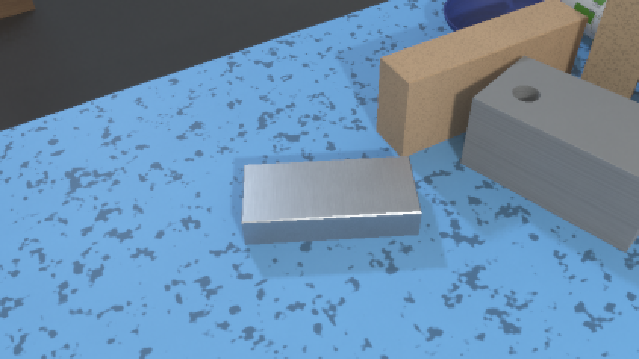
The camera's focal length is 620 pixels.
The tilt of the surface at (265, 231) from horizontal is 90 degrees.
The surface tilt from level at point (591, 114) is 0 degrees.
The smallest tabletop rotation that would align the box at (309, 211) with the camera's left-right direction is 3 degrees.
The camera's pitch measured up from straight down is 45 degrees.
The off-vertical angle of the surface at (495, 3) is 45 degrees.
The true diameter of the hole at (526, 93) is 1.9cm.
